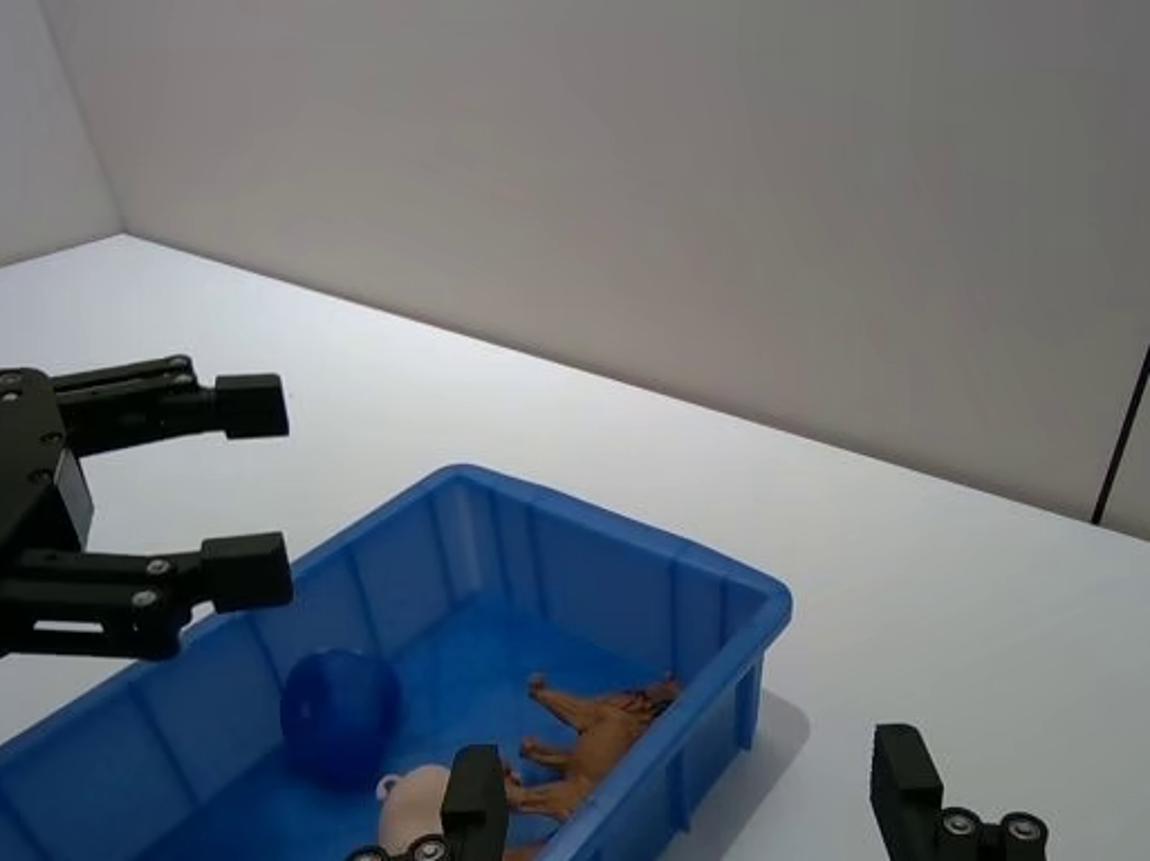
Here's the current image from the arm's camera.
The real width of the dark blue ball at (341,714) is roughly 4.4 cm.
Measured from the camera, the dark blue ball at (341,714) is 33.3 cm away.
